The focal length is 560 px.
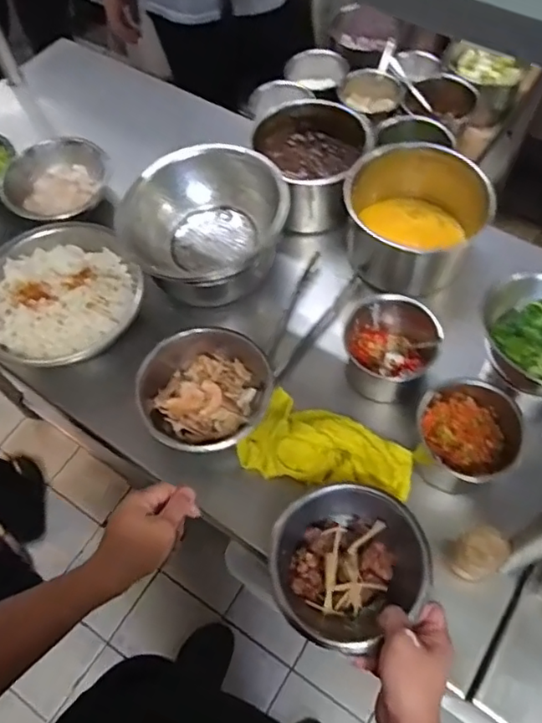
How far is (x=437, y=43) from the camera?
1.125 metres

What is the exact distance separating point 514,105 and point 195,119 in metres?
0.622

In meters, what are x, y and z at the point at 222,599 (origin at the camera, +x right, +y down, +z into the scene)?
(-0.121, 0.590, 1.400)

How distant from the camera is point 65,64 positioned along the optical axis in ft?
3.641

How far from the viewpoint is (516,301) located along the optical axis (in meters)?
0.698

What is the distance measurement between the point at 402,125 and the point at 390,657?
2.687ft

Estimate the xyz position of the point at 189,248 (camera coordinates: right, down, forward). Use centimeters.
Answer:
(-11.9, -16.5, 82.7)

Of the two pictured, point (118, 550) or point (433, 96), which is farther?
point (433, 96)

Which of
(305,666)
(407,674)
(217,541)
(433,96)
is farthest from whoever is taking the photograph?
(217,541)

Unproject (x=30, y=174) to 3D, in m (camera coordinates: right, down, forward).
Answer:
(-0.383, -0.297, 0.898)

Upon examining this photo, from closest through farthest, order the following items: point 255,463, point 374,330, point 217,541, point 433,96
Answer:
1. point 255,463
2. point 374,330
3. point 433,96
4. point 217,541

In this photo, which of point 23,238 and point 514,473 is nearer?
point 514,473

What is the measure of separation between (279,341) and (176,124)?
579mm

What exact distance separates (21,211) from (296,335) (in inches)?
18.94

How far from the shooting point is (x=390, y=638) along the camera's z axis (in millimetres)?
519

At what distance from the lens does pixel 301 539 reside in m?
0.642

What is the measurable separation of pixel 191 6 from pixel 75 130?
0.372 metres

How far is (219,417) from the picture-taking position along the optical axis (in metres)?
0.713

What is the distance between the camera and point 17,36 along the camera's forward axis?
6.174 feet

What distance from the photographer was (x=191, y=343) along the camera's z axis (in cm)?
78.9

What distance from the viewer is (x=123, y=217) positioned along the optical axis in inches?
30.56

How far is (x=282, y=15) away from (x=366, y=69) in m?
0.311

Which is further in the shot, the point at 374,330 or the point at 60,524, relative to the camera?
the point at 60,524
